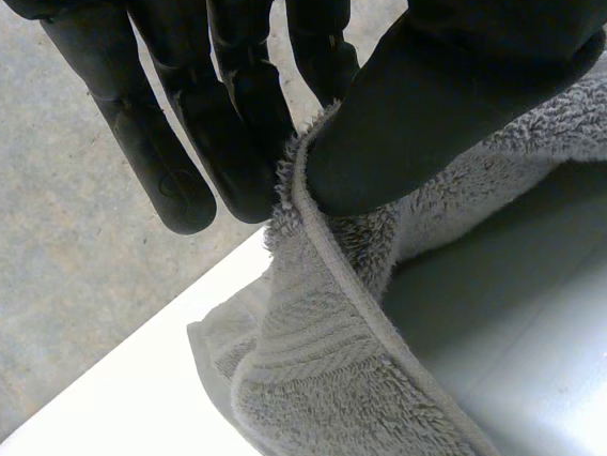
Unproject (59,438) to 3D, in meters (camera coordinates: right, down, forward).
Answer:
(-0.278, 0.240, 0.472)

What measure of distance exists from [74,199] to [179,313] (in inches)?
8.83

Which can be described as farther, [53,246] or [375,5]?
[375,5]

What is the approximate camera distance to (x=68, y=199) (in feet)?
1.961

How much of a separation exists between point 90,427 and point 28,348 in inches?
8.78

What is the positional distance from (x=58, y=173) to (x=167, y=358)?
31.8 centimetres

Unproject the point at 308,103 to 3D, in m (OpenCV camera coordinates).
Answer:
(0.008, -0.216, 0.726)

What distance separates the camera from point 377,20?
0.768 meters

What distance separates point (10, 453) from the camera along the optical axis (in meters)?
0.528

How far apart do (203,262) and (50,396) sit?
0.290 meters

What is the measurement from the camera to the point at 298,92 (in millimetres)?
719

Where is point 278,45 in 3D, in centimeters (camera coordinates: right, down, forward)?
(-4.2, -30.6, 70.0)

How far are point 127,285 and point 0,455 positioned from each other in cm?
26.4

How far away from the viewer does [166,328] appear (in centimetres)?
56.6

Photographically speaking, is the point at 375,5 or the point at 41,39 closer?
the point at 41,39

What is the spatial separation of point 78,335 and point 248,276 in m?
0.289

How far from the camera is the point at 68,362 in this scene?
611 millimetres

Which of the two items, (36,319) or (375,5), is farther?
(375,5)

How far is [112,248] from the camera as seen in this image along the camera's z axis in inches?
24.56

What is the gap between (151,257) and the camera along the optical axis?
0.646 metres

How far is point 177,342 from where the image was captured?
0.496 meters
